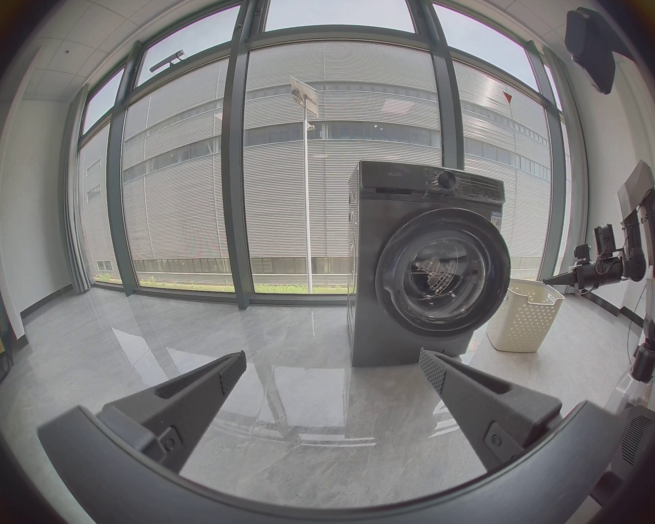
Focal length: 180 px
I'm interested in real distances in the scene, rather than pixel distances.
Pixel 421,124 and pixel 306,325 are 153cm apart.
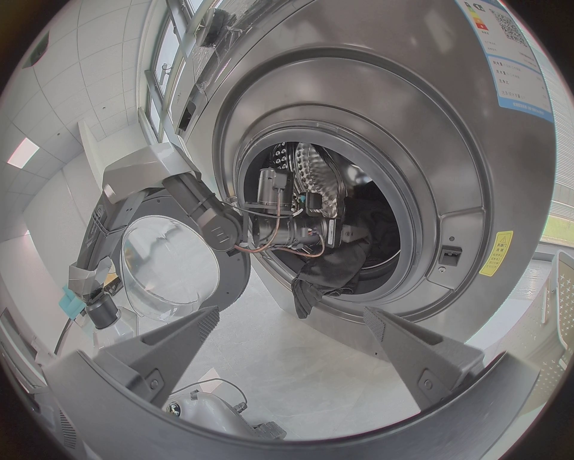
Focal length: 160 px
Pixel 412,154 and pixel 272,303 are 75cm apart.
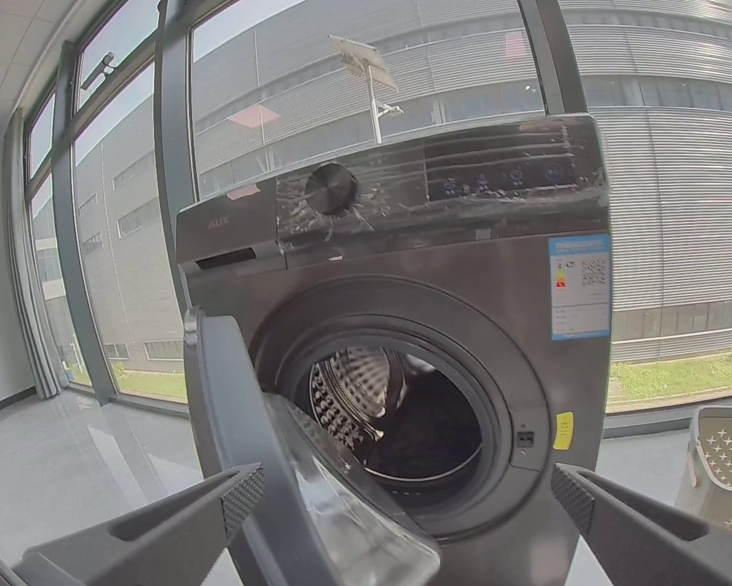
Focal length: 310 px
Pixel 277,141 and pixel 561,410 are 119cm apart.
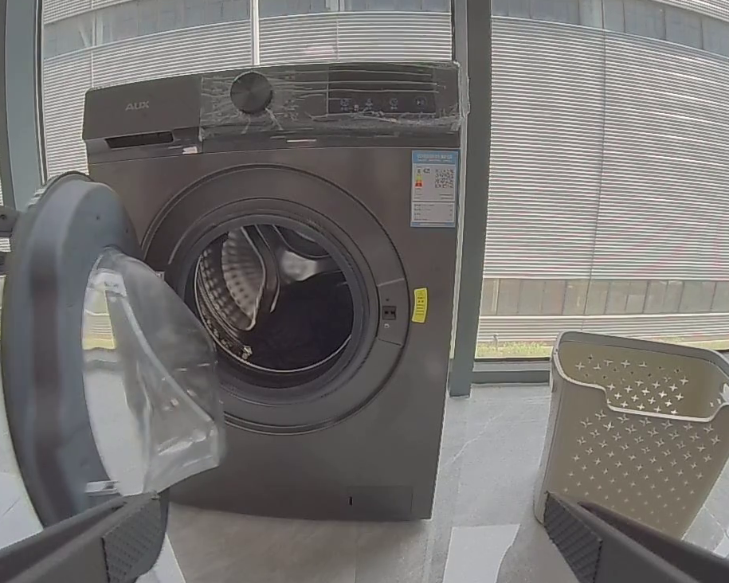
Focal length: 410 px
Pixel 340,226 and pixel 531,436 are 81cm apart.
